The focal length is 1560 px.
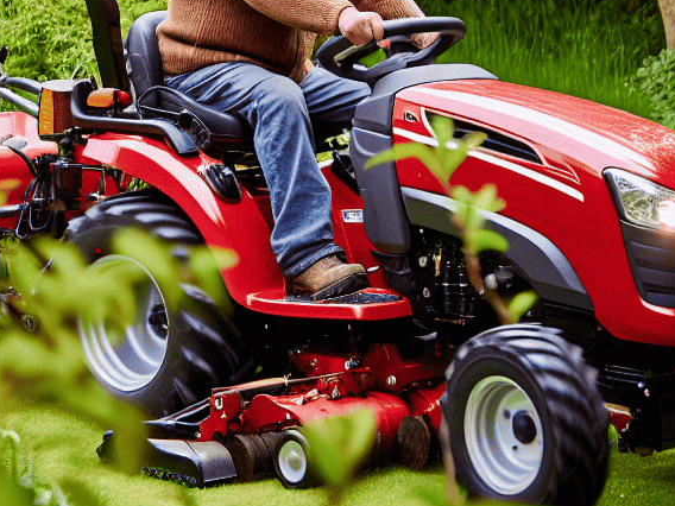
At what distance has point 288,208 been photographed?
4037 mm

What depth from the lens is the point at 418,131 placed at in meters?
3.95

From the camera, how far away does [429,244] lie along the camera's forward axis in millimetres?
4028

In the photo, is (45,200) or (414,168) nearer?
(414,168)

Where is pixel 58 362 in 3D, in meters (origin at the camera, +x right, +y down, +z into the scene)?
(-0.15, 0.06, 0.86)

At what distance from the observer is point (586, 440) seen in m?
3.52

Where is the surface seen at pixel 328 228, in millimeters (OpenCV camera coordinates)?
(-23, -63, 4024)

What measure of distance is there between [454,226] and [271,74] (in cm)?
72

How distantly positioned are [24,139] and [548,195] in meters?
2.11

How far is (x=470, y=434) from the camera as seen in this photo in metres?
3.81

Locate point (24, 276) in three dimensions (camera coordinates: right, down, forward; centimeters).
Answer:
(-23, 2, 114)

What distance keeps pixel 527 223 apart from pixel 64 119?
1.55 m

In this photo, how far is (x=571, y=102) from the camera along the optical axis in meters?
4.07

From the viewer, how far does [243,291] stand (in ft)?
13.5

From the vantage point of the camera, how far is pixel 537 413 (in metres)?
3.54

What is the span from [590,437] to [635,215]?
54 cm

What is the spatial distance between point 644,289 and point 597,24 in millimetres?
6954

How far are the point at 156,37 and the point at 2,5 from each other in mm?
5759

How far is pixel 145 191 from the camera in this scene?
4.51 m
